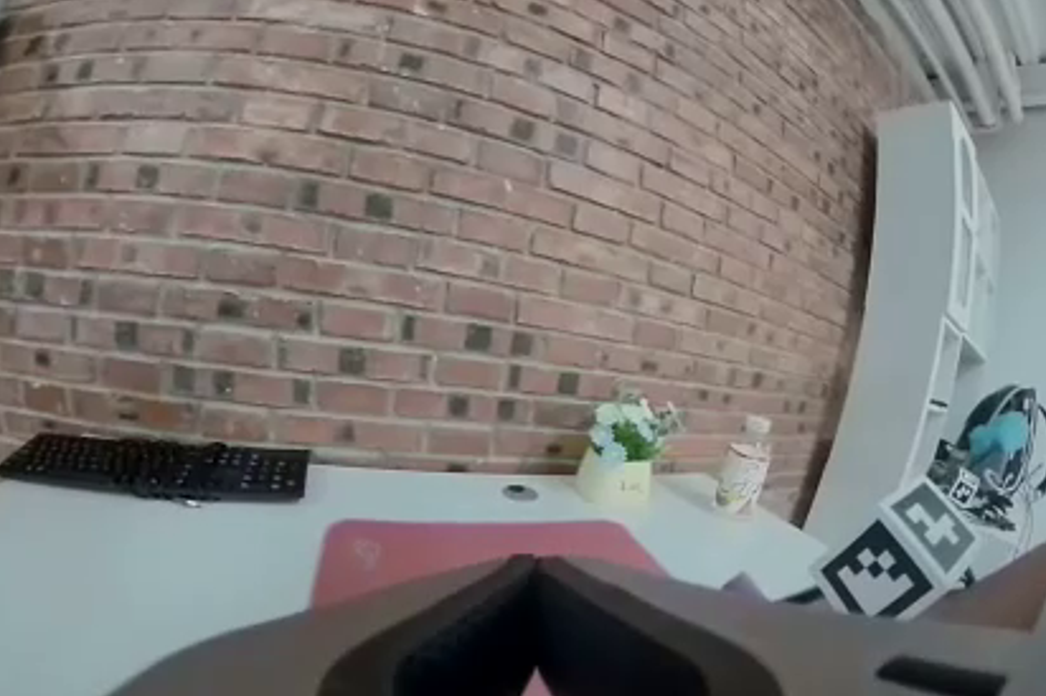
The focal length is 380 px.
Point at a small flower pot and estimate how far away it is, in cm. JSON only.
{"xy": [602, 483], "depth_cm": 59.7}
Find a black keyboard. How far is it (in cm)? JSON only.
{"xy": [229, 473], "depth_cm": 40.8}
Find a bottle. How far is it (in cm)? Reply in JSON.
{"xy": [745, 468], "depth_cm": 58.2}
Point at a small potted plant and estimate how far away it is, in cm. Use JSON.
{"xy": [630, 433], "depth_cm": 57.5}
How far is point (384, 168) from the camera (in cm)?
50.7
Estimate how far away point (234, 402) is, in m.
0.494
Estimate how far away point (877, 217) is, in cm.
90.2
